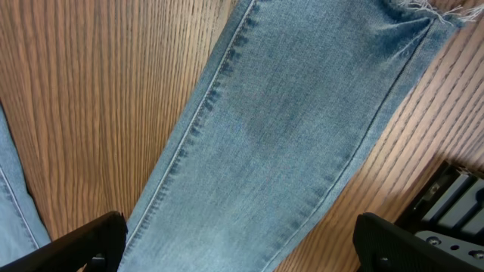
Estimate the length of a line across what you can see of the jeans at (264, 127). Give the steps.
Physical span ≈ 15.5 cm
Edge pixels: (199, 81), (345, 184)
Span in pixels = √((345 − 199)² + (184 − 81)²) = 179 px
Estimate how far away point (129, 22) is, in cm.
18.3
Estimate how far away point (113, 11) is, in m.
0.181
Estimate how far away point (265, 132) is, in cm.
20.8
